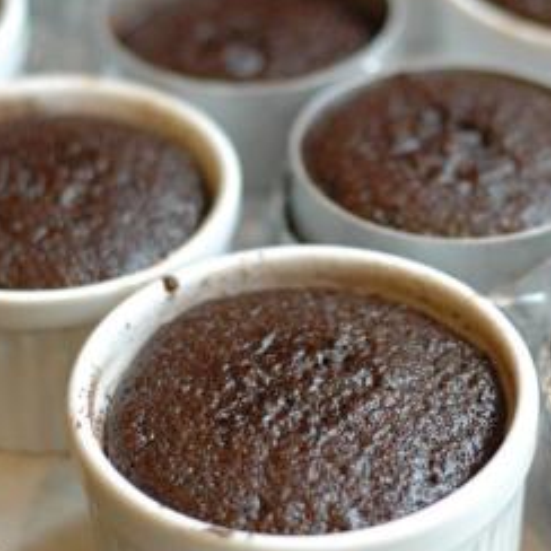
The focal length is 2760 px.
The chocolate cake at <303, 414> appears at a camera distance of fifty-five centimetres.
The z-distance from the camera to the ramekin rim at <321, 540> is fifty-one centimetres.
Physically, the chocolate cake at <303, 414> is about eight centimetres in length.
